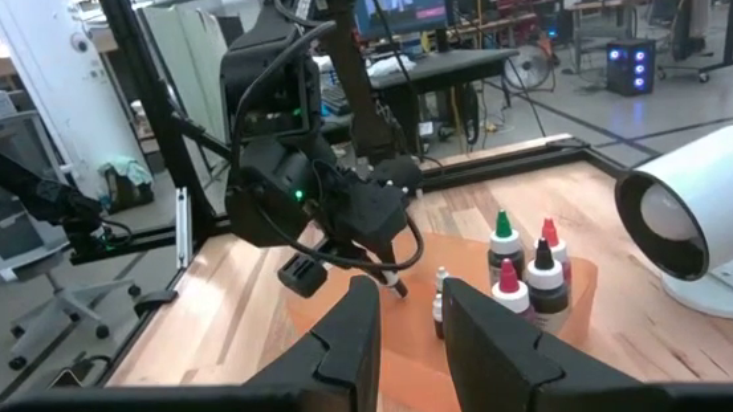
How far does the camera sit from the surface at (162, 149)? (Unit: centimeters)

75.7

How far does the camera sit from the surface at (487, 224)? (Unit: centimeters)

63.8

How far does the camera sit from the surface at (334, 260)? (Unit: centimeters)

38.9

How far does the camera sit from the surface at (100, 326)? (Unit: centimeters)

216.4

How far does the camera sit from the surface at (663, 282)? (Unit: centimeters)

43.9

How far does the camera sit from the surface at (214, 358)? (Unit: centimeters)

48.3

